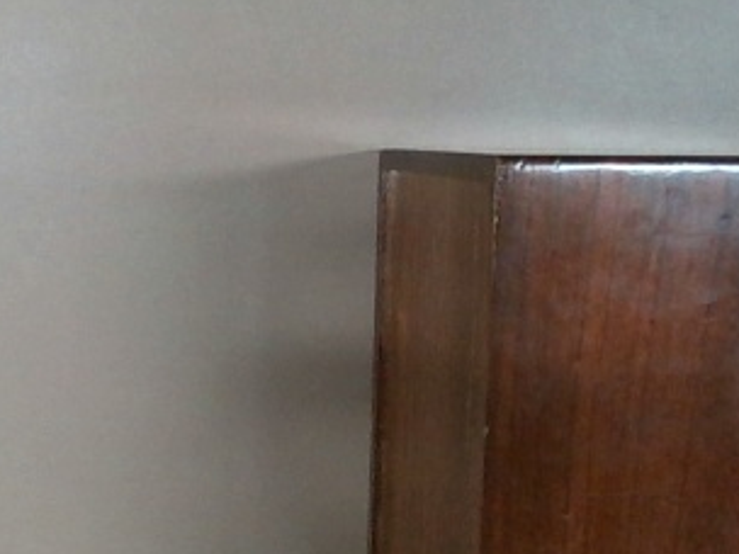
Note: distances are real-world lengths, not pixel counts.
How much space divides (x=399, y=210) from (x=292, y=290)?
0.300 feet

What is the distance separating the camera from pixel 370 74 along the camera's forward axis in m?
0.59

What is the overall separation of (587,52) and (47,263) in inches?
14.23

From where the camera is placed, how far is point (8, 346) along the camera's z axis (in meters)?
0.56

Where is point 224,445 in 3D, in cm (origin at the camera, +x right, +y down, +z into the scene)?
(-9.4, 10.9, 60.1)

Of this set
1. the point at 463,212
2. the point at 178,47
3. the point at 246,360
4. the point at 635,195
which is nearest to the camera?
the point at 635,195

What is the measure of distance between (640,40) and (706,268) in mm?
254

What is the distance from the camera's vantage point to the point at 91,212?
56.3cm

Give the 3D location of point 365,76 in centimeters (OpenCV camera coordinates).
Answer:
(-0.4, -12.4, 58.7)

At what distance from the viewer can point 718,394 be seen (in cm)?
42.4

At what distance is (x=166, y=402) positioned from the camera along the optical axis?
589 mm

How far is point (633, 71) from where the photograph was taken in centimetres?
62.3

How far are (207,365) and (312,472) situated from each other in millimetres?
99

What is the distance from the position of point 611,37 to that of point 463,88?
0.325 feet

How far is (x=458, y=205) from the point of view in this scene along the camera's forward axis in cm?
44.2

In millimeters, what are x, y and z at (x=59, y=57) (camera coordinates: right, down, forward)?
(-186, -133, 546)

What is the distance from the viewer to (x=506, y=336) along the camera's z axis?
0.40 m

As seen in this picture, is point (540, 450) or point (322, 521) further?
point (322, 521)

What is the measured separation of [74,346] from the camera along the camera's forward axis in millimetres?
572

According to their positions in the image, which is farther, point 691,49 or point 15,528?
point 691,49

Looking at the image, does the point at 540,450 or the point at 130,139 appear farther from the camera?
the point at 130,139

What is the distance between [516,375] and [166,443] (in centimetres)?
27.5

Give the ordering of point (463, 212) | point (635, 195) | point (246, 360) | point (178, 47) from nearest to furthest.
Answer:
point (635, 195) < point (463, 212) < point (178, 47) < point (246, 360)
